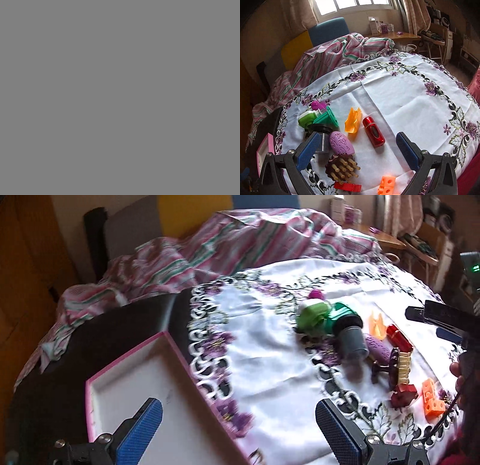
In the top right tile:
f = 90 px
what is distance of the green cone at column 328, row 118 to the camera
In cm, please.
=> 23.0 cm
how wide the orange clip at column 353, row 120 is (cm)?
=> 3.3 cm
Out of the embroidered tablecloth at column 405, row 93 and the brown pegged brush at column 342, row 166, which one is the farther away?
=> The embroidered tablecloth
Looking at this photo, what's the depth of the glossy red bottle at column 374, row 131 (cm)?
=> 18.4 cm
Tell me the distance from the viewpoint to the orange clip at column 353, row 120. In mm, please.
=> 225 mm
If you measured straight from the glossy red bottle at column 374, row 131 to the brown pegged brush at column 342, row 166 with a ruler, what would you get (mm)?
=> 94 mm
